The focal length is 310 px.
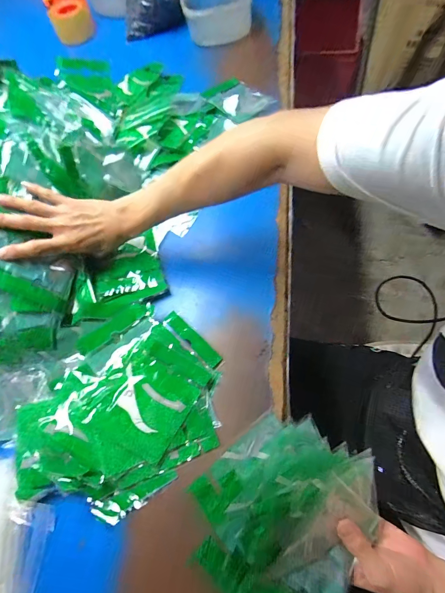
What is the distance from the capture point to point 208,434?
0.38 metres

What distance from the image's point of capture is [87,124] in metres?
0.56

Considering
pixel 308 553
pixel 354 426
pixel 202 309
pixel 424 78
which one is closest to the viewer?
pixel 308 553

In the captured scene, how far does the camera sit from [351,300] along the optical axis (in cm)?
117.0

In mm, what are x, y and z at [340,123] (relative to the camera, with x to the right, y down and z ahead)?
(109, -158, 294)

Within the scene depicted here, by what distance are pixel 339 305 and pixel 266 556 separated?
1.01m

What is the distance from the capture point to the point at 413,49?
139.0 cm

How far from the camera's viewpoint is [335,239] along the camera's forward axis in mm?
1294

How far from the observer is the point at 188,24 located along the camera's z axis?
827 millimetres

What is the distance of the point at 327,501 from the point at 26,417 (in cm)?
38.6

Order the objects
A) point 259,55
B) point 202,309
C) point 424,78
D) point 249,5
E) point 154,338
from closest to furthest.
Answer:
point 154,338, point 202,309, point 249,5, point 259,55, point 424,78

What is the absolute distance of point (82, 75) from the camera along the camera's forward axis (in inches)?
25.85

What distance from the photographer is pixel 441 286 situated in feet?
3.85

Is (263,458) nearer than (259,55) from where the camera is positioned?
Yes

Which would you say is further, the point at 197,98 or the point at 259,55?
the point at 259,55

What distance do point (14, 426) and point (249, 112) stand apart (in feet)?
2.30

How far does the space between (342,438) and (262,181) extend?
581 mm

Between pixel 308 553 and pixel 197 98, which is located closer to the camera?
pixel 308 553

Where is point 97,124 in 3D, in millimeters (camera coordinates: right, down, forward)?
(-241, -330, 626)

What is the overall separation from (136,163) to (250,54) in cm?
55.8

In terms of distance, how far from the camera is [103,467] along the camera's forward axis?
0.36 metres

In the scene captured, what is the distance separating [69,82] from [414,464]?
896mm

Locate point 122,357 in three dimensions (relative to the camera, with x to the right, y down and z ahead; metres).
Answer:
(-0.138, 0.087, 0.424)
